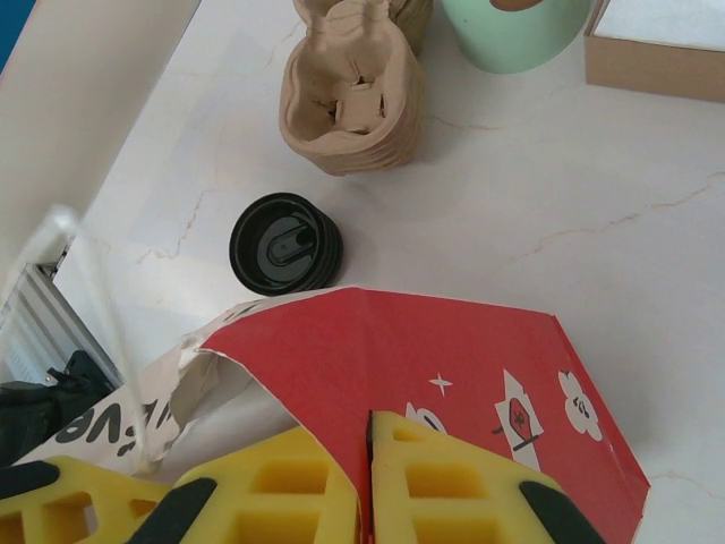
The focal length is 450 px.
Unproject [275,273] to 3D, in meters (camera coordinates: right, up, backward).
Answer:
(-0.074, -0.001, -0.390)

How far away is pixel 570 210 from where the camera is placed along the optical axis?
1.070 ft

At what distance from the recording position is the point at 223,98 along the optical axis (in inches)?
21.02

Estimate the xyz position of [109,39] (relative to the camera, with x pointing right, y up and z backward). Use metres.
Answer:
(-0.348, 0.323, -0.611)

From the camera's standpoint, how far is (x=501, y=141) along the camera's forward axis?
361mm

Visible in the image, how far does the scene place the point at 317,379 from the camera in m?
0.082

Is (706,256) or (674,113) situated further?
(674,113)

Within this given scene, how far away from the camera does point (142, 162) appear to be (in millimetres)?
587

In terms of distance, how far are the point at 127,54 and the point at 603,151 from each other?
644mm

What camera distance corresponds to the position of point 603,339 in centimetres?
30.0

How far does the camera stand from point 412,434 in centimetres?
7.9

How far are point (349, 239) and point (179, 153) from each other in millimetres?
284

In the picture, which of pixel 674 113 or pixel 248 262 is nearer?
pixel 674 113

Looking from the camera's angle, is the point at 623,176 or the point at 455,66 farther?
the point at 455,66

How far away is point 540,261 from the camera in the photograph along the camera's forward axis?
329 mm

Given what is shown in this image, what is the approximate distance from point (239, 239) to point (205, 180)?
17.1 centimetres

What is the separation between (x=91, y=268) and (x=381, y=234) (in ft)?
1.404

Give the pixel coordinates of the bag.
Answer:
[453, 351]
